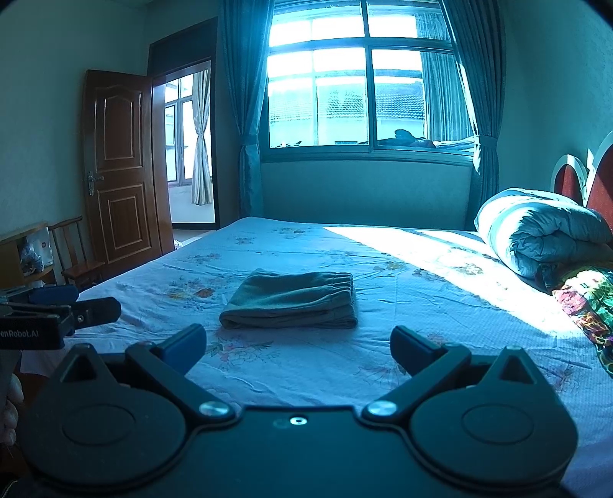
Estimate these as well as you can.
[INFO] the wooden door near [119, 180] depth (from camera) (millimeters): 2056
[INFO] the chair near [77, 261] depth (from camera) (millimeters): 1793
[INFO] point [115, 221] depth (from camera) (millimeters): 2089
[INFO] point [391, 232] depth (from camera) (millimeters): 1371
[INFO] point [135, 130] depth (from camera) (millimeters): 2096
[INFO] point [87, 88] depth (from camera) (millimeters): 1514
